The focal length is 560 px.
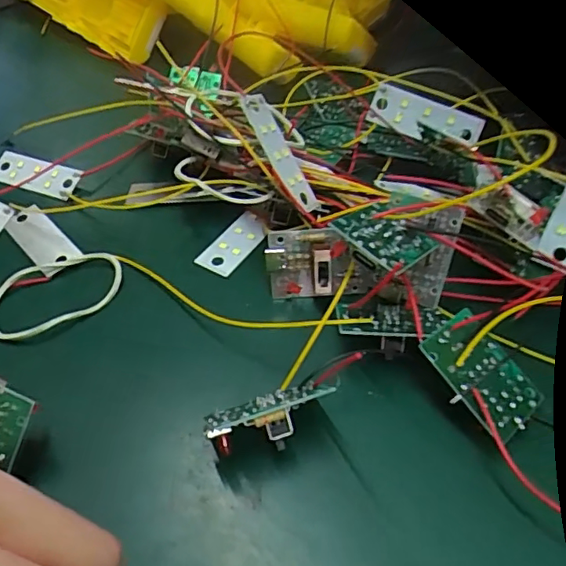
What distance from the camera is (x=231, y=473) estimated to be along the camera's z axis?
16.8 centimetres

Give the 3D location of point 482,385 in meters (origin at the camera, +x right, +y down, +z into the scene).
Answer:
(0.059, 0.030, 0.165)

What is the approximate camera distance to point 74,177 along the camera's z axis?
252mm

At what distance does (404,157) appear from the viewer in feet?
0.831

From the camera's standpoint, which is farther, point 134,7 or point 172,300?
point 134,7

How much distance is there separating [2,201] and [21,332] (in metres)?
0.077

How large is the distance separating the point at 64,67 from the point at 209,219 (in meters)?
0.207

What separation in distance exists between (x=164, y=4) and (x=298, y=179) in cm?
17.9

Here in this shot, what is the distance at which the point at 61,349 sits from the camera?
19.9cm

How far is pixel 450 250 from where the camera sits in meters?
0.187

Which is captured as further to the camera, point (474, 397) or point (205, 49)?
point (205, 49)

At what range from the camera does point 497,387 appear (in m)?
0.165

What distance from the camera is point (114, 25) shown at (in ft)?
1.088

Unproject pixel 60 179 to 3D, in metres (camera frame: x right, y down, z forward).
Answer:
(-0.100, -0.047, 0.252)

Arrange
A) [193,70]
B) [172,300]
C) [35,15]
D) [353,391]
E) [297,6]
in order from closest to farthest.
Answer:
[353,391]
[172,300]
[193,70]
[297,6]
[35,15]

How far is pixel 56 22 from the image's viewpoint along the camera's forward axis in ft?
1.184

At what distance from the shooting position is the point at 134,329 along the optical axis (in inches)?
7.93

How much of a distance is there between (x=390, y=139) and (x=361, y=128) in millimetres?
15

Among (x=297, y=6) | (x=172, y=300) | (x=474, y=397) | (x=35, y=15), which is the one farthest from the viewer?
(x=35, y=15)

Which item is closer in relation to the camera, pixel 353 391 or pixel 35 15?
pixel 353 391

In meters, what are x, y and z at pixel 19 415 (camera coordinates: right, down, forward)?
(-0.073, 0.037, 0.155)

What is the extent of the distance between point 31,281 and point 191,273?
0.061 metres

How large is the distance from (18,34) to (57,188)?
19.0 cm
